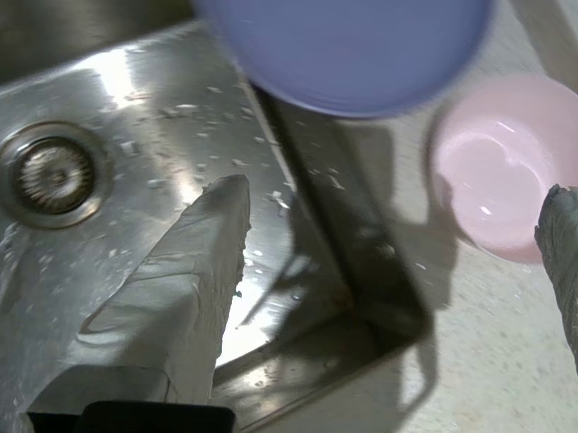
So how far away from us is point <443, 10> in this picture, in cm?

30.1

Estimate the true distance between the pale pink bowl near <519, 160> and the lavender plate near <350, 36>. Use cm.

14.9

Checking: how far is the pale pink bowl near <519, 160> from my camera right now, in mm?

309

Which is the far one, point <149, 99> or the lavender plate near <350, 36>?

point <149, 99>

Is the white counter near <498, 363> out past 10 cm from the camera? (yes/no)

yes

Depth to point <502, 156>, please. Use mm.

310

